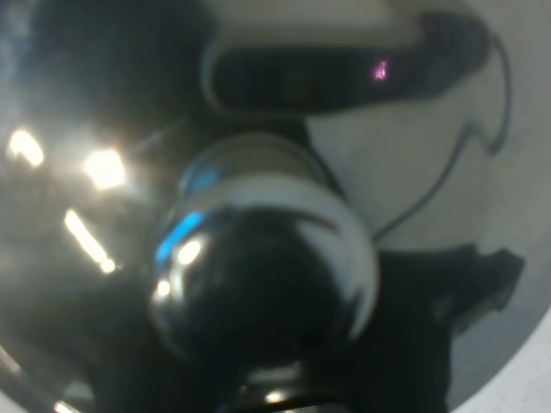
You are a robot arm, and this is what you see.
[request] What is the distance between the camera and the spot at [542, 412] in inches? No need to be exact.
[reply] 9
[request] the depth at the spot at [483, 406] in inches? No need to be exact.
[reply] 9
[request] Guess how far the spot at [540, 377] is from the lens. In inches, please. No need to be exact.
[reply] 9
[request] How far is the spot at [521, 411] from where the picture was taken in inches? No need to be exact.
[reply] 9
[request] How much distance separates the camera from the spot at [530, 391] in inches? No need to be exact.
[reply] 9
